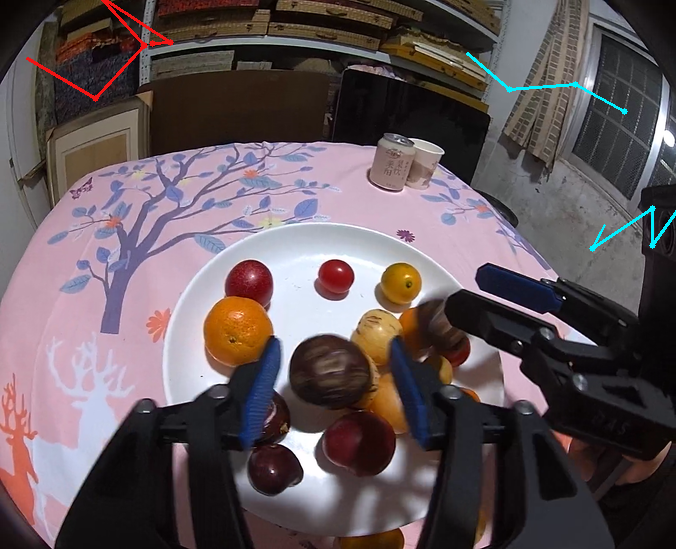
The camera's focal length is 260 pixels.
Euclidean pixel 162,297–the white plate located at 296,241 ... 13.8 cm
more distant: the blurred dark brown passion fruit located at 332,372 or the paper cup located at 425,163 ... the paper cup
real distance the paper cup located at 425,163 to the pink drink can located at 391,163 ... 7.5 cm
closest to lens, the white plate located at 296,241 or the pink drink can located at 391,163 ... the white plate
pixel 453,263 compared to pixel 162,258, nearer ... pixel 162,258
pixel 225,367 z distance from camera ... 16.5 cm
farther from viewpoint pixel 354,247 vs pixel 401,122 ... pixel 401,122
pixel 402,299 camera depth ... 21.6 cm
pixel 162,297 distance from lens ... 19.7 cm
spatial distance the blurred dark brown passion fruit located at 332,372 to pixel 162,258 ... 21.7 cm
